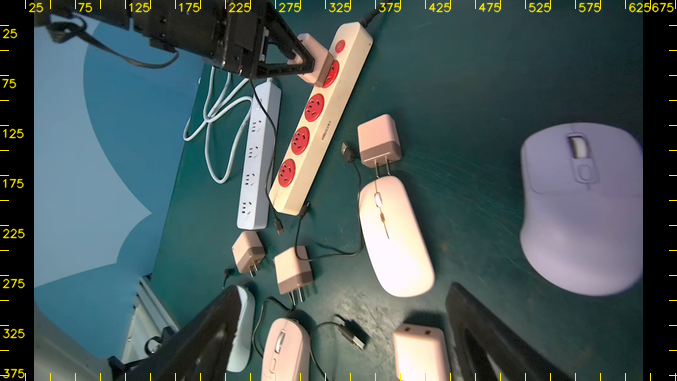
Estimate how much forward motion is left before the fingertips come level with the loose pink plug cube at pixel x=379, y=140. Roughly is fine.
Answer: 16 centimetres.
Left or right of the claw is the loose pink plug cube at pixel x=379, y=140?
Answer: Right.
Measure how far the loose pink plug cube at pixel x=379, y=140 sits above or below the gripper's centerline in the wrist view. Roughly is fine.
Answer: Up 2 centimetres.
